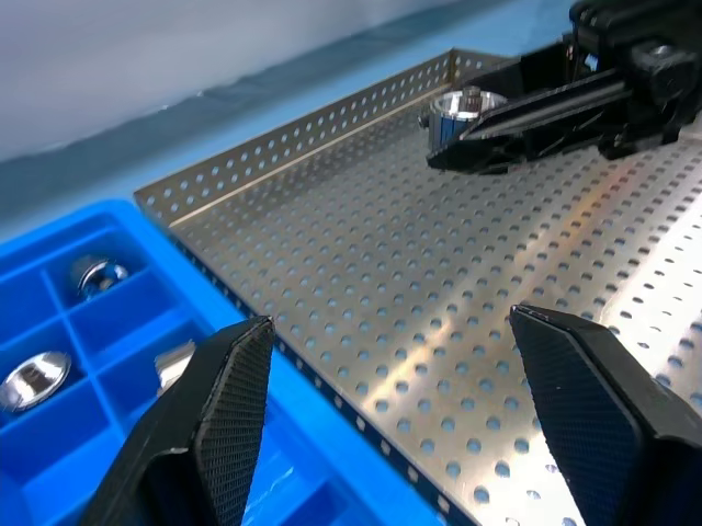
measured distance the point at (391, 275) to the point at (34, 399) (millimetres): 208
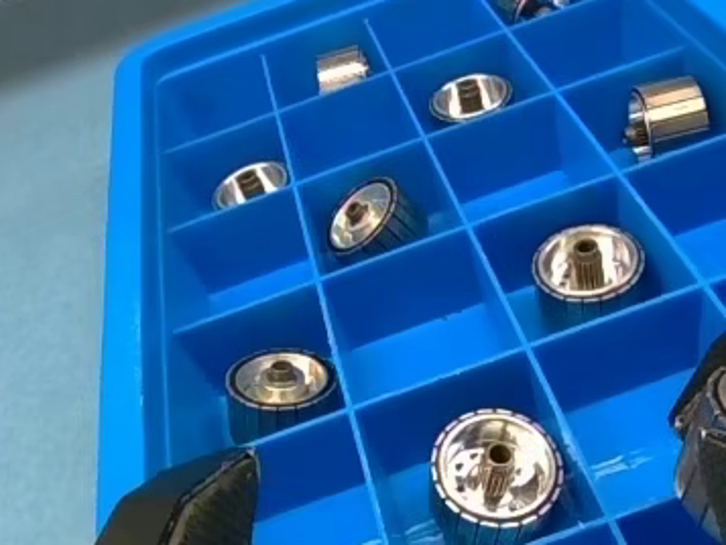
measured distance the point at (281, 228) to the point at (531, 499) (millimetres): 154
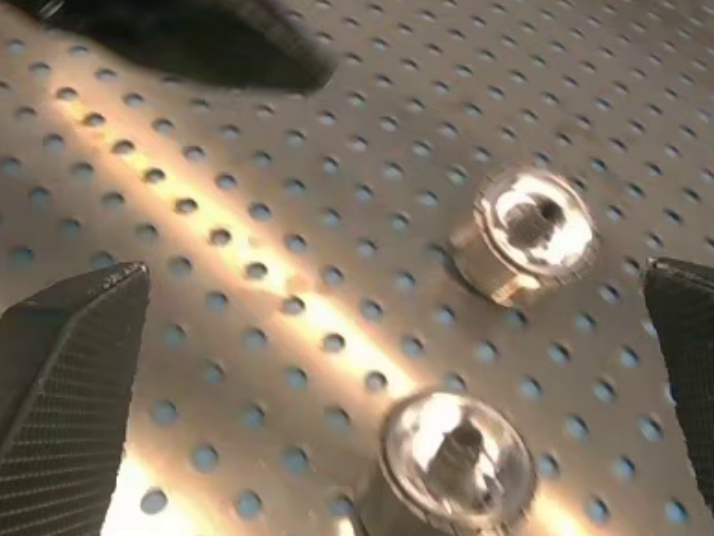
measured distance the point at (566, 121) to the point at (147, 435) (millimetres): 202
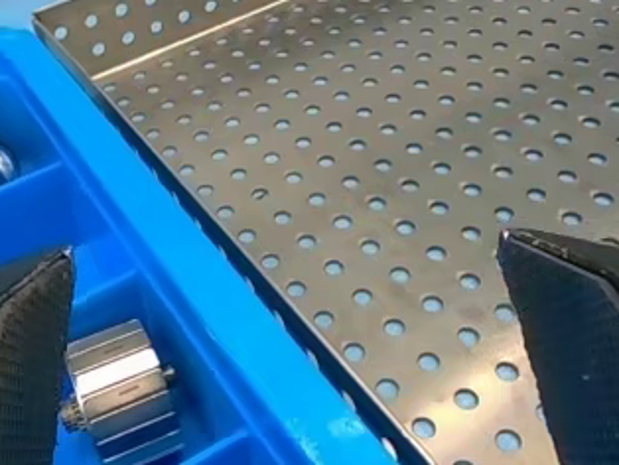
measured distance the point at (127, 391) to the point at (54, 395) (millimetres): 97
